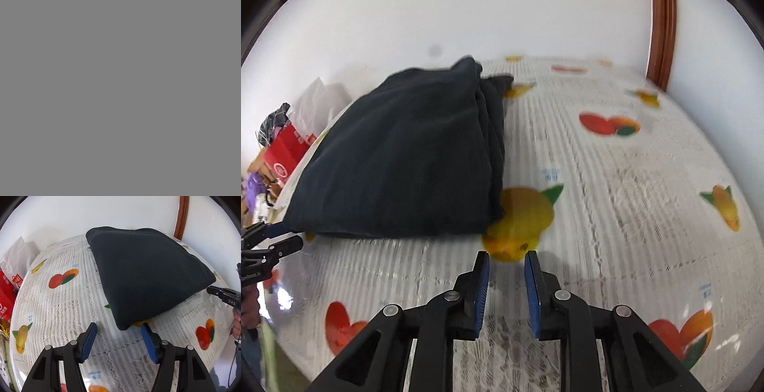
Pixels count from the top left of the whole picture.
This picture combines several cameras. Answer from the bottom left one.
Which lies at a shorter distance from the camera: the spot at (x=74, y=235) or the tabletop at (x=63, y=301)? the tabletop at (x=63, y=301)
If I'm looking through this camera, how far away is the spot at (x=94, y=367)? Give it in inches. around 3.6 inches
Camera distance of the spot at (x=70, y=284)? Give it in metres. around 0.169 metres
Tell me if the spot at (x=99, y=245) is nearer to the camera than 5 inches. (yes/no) no
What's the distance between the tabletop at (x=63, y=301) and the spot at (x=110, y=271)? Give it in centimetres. around 10.0 centimetres
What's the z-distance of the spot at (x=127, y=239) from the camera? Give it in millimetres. around 163 millimetres
